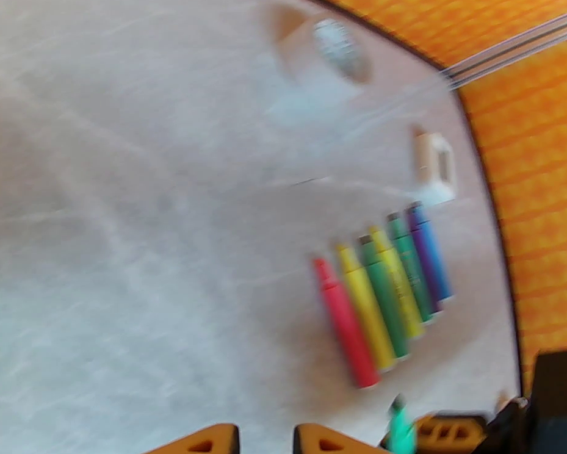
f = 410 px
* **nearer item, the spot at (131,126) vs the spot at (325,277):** The spot at (131,126)
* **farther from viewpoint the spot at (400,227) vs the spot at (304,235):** The spot at (400,227)
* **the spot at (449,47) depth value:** 65.9 cm
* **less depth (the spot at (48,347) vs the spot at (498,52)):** The spot at (48,347)
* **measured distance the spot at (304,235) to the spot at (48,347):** 20.8 cm
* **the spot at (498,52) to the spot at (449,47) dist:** 11.4 cm
